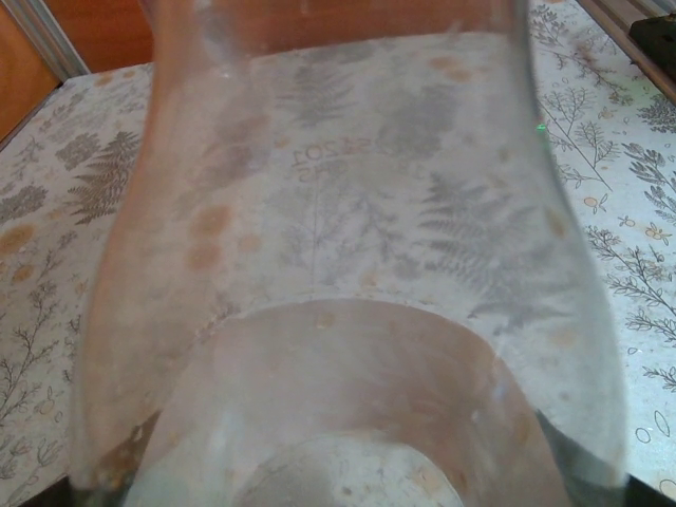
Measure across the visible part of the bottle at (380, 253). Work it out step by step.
True span ~ 35.2 cm
Edge pixels: (105, 253), (586, 253)
Span in the image = 586 - 105 = 481 px
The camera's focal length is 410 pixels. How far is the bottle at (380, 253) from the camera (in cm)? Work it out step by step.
Depth = focal length * true span / span in the image = 410 * 35.2 / 481 = 30.0 cm
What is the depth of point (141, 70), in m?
0.589
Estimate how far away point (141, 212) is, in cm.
34.5
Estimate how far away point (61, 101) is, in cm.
56.9
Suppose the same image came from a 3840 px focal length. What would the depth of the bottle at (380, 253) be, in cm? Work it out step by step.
Depth = focal length * true span / span in the image = 3840 * 35.2 / 481 = 281.0 cm
